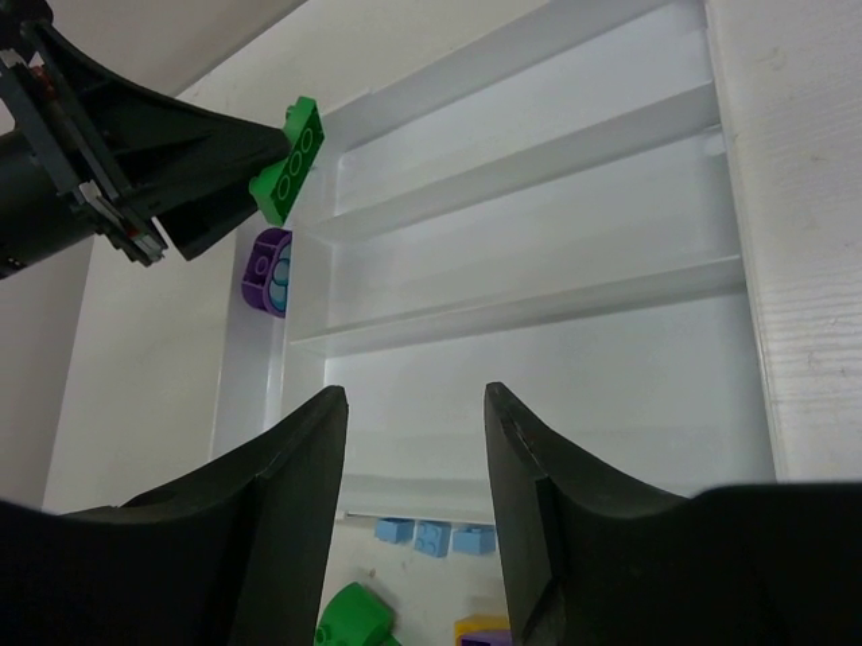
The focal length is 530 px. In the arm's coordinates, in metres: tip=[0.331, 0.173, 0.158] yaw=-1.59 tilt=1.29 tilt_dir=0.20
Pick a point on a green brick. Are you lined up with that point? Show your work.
Green brick: at (290, 159)
Where the gripper would land if lowered vertically: (594, 443)
Error right in the image ≈ -0.106 m
Error up in the image ≈ 0.145 m
Image right, in the arm's axes = (cos(yaw), sin(yaw)) = (cos(-1.59), sin(-1.59)) = (-0.019, -1.000)
Image up, in the arm's axes = (-sin(yaw), cos(yaw)) = (1.000, -0.019)
Move = error right × image right + error up × image up = -0.106 × (-0.019, -1.000) + 0.145 × (1.000, -0.019) = (0.147, 0.103) m
Target = tip + move = (0.331, 0.173) + (0.147, 0.103) = (0.478, 0.276) m
Distance to move = √(0.147² + 0.103²) = 0.179 m
Lined up (within 0.02 m)? 0.179 ≥ 0.02, so no
